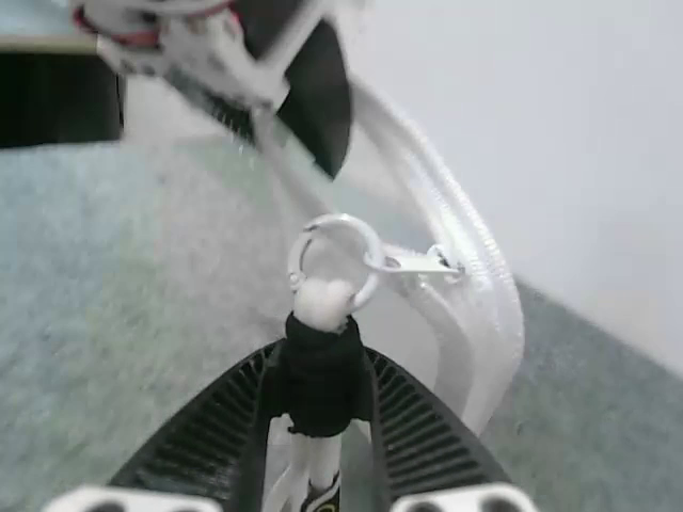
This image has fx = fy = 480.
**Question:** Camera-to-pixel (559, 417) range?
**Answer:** 328 mm

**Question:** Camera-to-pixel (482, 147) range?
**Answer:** 523 mm

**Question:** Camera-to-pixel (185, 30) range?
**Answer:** 110 mm

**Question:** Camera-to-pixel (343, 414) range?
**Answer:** 125 mm

